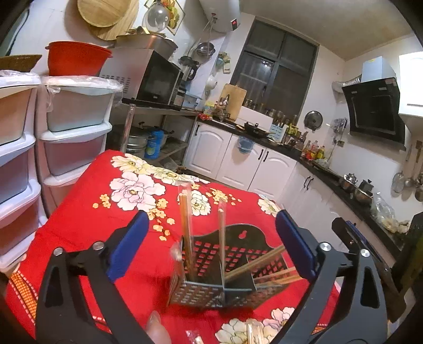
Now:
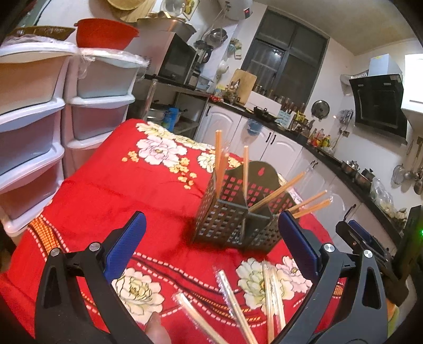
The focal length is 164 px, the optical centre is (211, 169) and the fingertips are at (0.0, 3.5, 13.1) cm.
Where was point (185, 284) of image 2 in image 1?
out of view
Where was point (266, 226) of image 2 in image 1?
[248, 295]
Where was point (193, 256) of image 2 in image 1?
[167, 323]
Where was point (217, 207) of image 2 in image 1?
[185, 286]
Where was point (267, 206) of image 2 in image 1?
[250, 272]
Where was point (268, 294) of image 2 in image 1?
out of view
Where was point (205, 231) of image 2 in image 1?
[177, 299]
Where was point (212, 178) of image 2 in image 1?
[184, 244]
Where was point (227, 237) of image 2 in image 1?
[205, 303]
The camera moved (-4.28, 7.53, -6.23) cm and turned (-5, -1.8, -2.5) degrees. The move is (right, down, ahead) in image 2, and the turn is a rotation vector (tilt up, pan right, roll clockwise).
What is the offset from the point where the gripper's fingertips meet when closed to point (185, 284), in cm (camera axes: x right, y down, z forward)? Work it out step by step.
In image 1: out of view, so can't triangulate
Depth by eye ≈ 19.5 cm
Right of the camera ≈ -3.8 cm
Down from the camera ≈ 17.0 cm
From the fingertips = (right, down, depth) - fingertips = (-3.8, 17.0, 19.5) - (0.0, 3.5, 13.1) = (-3.8, 13.5, 6.4) cm
Is that point where the fingertips would close? no
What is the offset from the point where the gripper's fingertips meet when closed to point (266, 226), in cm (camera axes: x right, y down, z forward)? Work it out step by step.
In image 1: (248, 295)
Lens distortion: too large to triangulate
Depth by eye ≈ 26.6 cm
Right of the camera ≈ 9.8 cm
Down from the camera ≈ 10.3 cm
From the fingertips = (right, down, depth) - fingertips = (9.8, 10.3, 26.6) - (0.0, 3.5, 13.1) = (9.8, 6.8, 13.5) cm
Is that point where the fingertips would close? no
